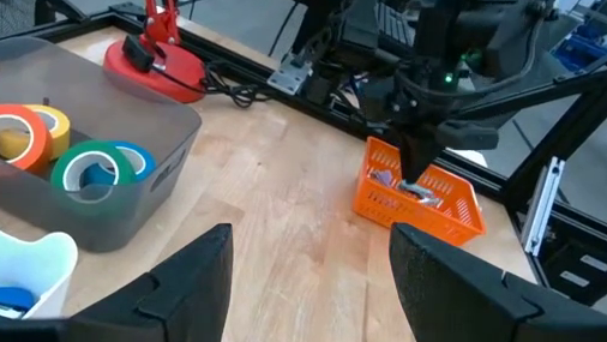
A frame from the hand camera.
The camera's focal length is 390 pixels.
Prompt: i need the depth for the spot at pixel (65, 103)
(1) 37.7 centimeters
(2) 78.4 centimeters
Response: (1) 37.7 centimeters

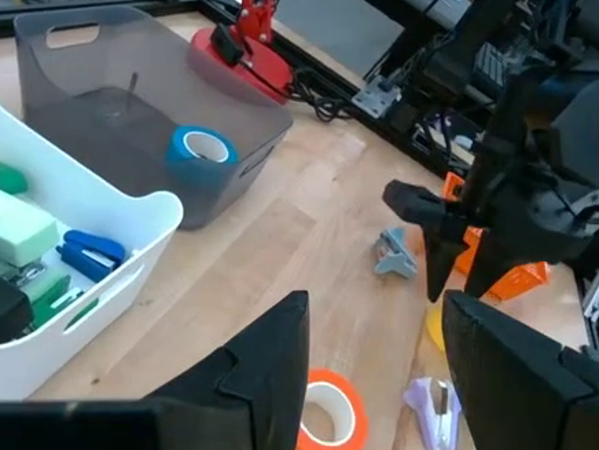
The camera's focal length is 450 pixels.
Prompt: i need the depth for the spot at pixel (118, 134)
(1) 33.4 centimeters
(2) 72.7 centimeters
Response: (1) 33.4 centimeters

